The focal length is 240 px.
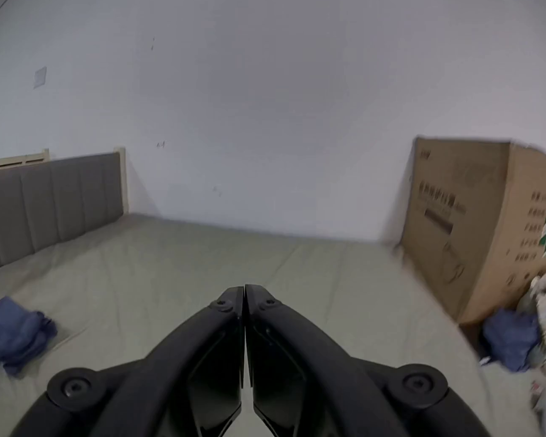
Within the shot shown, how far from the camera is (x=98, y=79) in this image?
1.038 metres

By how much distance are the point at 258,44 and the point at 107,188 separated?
3.495 feet

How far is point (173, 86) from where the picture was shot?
101.2cm

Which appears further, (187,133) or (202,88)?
(187,133)

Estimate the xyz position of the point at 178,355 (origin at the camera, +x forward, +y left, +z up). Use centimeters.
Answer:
(6.0, 2.6, -4.1)

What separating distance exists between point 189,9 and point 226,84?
1.673 feet

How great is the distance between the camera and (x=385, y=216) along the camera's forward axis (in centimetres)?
108.5

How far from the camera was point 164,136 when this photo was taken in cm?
110.5

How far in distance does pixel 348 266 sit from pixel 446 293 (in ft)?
1.230

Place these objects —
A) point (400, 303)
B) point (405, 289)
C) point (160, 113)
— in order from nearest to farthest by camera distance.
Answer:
point (400, 303) < point (405, 289) < point (160, 113)

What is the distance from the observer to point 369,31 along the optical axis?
0.813 m

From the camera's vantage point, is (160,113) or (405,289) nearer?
(405,289)

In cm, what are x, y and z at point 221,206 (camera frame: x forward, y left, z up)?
(117.9, 25.8, 6.0)

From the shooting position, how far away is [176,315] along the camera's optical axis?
1.837 feet

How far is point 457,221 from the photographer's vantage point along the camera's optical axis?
2.040ft

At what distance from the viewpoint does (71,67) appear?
1.025 m

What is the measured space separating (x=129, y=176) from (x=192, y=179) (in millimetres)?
427

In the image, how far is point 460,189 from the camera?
61.4 centimetres

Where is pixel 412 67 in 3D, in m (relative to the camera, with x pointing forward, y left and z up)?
(0.838, -0.665, 0.657)

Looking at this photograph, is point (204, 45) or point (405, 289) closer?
point (405, 289)

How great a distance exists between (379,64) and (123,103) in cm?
136.4

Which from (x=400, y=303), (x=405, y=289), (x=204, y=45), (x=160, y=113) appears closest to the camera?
(x=400, y=303)

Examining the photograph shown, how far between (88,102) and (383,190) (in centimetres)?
178.8
